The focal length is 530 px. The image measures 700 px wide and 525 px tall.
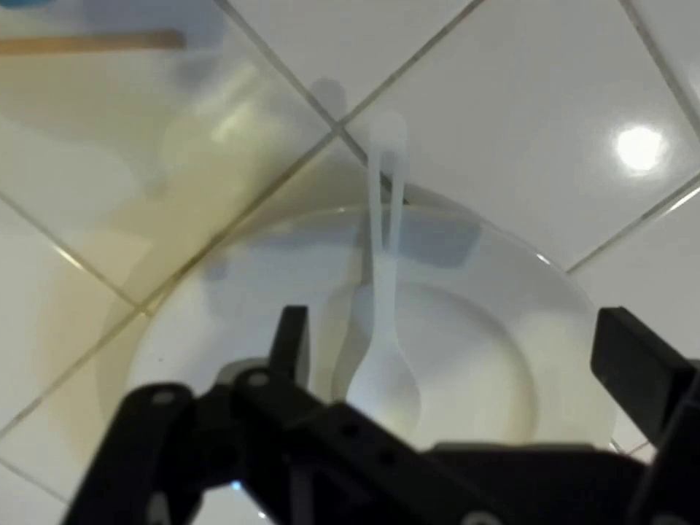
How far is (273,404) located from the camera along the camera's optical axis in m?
0.106

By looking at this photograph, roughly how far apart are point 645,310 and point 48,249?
25.5 centimetres

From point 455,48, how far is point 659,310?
14.8 centimetres

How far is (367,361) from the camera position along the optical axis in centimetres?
23.3

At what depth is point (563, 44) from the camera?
191 millimetres

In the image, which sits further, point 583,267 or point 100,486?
point 583,267

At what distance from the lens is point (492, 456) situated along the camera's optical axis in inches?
3.69

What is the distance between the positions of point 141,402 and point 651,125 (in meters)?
0.201

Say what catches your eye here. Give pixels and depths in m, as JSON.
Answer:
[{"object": "spoon", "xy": [384, 306], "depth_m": 0.218}, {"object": "plate", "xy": [545, 331], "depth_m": 0.228}]

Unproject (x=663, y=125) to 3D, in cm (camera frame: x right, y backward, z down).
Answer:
(12.0, -20.4, -5.2)

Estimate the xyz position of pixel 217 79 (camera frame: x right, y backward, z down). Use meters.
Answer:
(-0.047, -0.192, -0.065)

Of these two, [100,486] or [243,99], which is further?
[243,99]

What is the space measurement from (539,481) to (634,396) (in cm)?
6.6

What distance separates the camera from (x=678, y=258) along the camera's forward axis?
0.228 m

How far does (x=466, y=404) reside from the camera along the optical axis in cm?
24.8

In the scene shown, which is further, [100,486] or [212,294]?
[212,294]

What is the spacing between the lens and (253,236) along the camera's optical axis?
0.653 feet

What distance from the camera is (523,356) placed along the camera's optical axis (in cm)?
23.3
